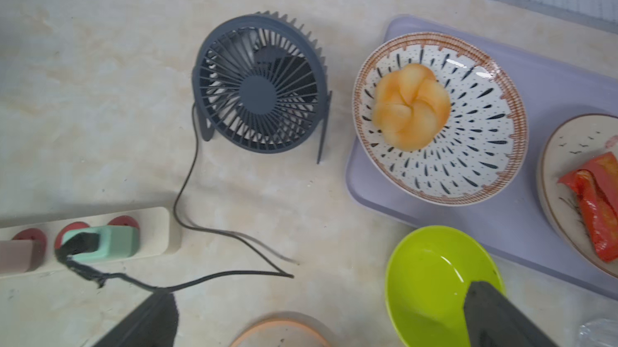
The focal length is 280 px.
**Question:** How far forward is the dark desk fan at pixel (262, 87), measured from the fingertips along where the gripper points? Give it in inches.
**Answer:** 7.5 inches

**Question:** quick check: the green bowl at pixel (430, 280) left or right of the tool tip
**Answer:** Right

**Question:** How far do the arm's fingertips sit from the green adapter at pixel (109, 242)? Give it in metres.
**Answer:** 0.220 metres

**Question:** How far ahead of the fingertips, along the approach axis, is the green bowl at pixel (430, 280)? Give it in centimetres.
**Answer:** 13.7 centimetres

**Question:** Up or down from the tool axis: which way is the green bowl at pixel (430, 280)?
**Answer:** Down

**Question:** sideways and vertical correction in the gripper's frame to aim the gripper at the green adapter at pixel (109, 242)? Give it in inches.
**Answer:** Left 6.6 inches, down 3.6 inches

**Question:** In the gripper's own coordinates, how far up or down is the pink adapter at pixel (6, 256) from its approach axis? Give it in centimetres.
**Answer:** Down 10.0 centimetres

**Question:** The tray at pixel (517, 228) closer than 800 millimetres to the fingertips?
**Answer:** Yes

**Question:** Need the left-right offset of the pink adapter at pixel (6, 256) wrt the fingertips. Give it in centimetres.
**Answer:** Left 25.4 centimetres

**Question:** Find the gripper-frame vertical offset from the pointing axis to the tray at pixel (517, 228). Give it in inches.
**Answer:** Down 5.6 inches

